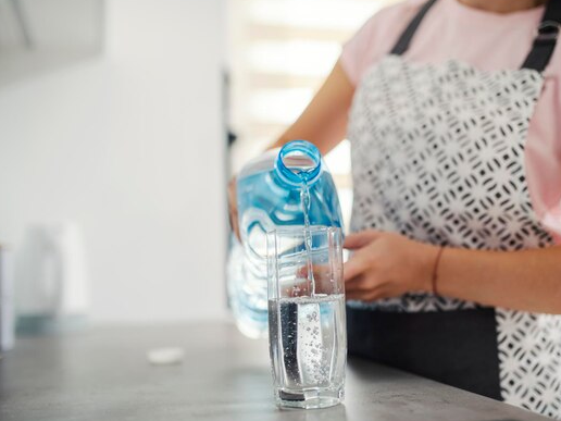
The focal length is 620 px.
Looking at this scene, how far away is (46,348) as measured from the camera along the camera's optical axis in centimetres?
130

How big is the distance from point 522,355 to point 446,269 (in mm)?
165

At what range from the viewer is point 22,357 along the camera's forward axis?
115cm

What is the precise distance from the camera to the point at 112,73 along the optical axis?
2012 millimetres

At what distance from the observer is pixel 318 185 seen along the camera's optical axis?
846 mm

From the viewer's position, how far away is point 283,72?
2286mm

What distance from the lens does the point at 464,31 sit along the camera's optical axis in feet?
3.26

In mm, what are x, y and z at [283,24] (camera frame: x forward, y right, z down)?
(2303, 10, -690)

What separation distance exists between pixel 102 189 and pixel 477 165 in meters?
1.39

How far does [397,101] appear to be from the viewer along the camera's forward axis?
0.96 metres

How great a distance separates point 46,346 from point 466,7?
3.52ft

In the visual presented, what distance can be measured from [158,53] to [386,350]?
147 centimetres

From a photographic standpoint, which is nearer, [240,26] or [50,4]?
[50,4]

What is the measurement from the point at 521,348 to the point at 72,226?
136 centimetres

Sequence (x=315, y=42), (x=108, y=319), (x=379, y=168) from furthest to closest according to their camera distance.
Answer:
(x=315, y=42), (x=108, y=319), (x=379, y=168)

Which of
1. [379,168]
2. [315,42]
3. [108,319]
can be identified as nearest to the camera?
[379,168]

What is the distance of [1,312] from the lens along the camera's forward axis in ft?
3.99

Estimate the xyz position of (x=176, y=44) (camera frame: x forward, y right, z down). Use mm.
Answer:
(2075, -346, -554)

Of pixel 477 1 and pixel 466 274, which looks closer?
pixel 466 274

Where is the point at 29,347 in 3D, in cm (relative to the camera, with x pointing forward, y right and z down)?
(132, -53, 29)

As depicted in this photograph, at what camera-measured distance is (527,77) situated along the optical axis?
0.86m

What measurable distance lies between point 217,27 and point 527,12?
1.34 m

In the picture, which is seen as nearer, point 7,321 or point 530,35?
point 530,35
